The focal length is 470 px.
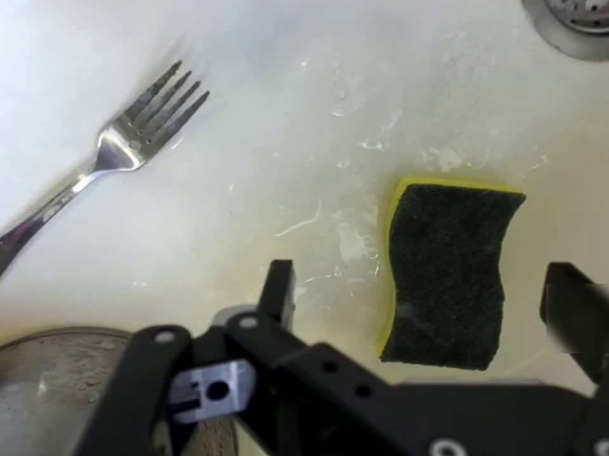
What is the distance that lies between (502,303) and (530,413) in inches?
8.37

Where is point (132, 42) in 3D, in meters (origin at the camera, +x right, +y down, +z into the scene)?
(-0.089, -0.096, 0.246)

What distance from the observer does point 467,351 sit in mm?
286

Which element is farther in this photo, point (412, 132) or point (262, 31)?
point (412, 132)

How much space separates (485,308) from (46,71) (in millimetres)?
278

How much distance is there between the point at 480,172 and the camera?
0.906 ft

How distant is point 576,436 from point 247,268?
23.0 centimetres

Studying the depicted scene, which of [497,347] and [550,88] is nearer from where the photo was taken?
[550,88]

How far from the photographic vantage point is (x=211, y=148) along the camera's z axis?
10.42 inches

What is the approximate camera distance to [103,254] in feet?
0.921

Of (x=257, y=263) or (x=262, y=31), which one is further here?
(x=257, y=263)

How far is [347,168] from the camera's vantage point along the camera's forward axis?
272mm

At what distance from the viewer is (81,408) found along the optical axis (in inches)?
9.56

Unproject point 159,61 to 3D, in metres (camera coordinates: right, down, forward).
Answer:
(-0.076, -0.088, 0.249)

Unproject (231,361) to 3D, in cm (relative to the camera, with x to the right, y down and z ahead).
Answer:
(-1.7, 3.2, 11.2)

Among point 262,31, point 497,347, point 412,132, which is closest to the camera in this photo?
point 262,31

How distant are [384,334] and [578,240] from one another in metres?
0.139

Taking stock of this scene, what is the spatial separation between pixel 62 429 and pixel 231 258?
0.121 meters

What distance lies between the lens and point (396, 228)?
0.861ft

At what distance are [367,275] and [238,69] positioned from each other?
144 millimetres

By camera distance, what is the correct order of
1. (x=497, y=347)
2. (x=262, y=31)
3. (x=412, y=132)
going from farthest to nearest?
(x=497, y=347) → (x=412, y=132) → (x=262, y=31)

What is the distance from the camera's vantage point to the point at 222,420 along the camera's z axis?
0.985 feet

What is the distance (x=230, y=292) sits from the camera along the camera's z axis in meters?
0.291
